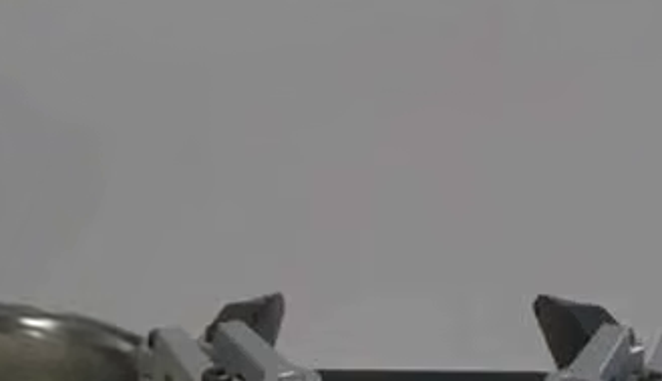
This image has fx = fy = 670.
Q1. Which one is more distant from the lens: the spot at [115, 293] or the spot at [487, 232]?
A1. The spot at [115, 293] is deeper.

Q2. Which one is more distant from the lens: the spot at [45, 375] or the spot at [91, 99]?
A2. The spot at [91, 99] is deeper.

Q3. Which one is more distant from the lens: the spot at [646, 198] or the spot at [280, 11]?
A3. The spot at [280, 11] is deeper.

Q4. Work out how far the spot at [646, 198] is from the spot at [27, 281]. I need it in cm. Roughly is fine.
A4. Best guess: 63 cm.

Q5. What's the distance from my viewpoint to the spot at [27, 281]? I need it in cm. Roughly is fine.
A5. Around 75 cm.

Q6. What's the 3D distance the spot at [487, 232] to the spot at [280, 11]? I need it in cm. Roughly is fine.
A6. Around 26 cm, point to point.

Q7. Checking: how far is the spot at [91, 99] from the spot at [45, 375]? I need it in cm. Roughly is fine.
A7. Best guess: 35 cm.

